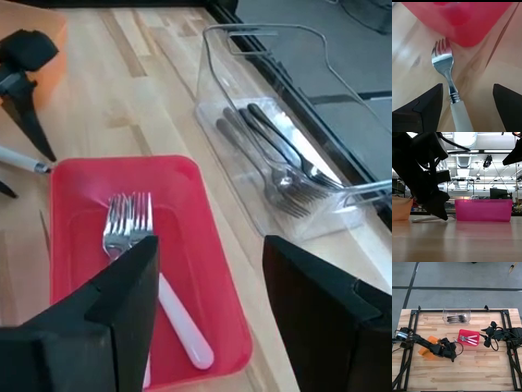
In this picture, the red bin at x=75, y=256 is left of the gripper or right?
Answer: Left.
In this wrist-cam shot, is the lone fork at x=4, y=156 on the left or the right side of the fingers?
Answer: Left.
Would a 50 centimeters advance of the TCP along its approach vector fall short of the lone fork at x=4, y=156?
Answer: No.
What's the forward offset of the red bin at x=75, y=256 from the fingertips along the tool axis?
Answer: 17.8 centimeters.
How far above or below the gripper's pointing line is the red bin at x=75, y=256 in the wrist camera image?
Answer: 10.9 centimeters down.
